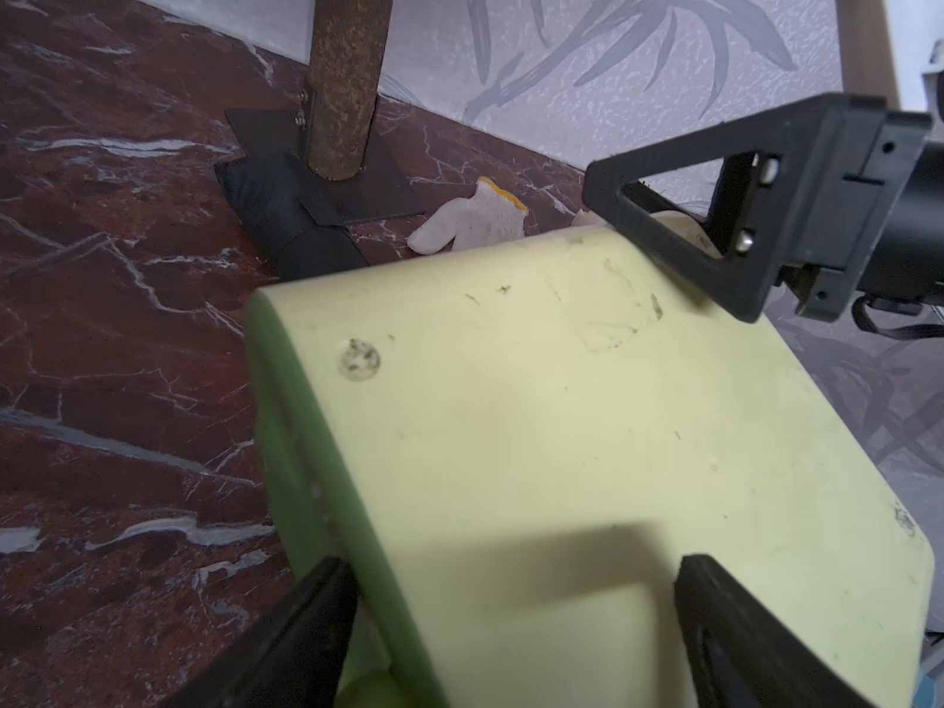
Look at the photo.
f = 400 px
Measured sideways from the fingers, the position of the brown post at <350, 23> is 120 millimetres left.
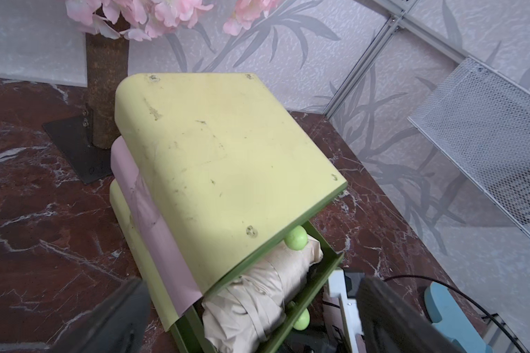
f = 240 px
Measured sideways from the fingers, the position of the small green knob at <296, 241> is 45 millimetres right.
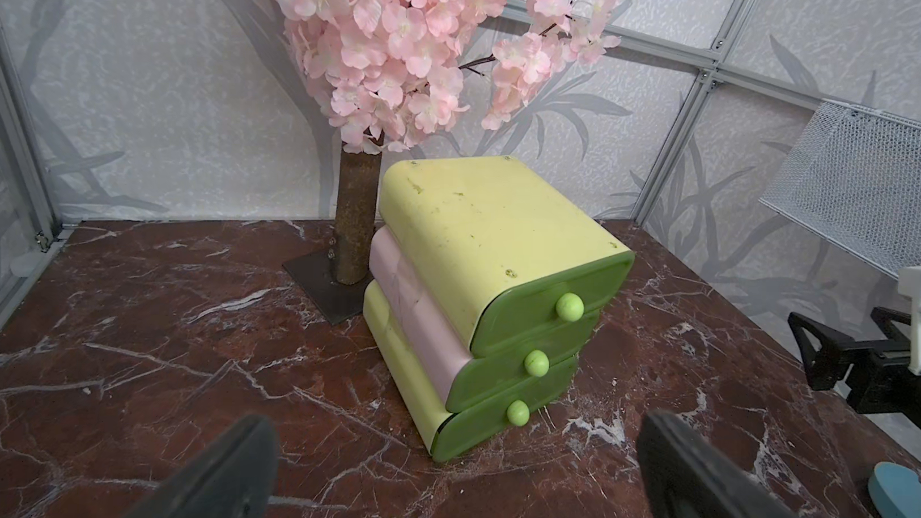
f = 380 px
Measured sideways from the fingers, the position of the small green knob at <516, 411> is 64 millimetres right.
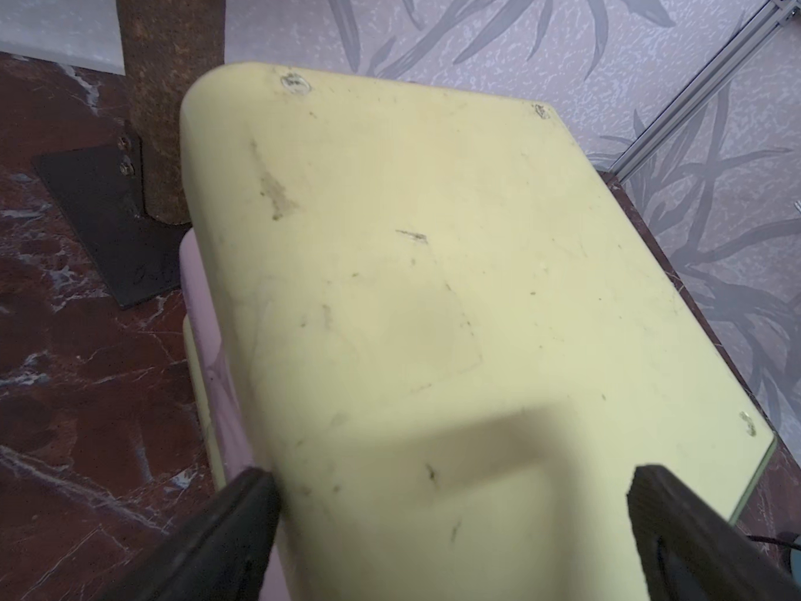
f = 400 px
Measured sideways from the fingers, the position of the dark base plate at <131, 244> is 246 millimetres left.
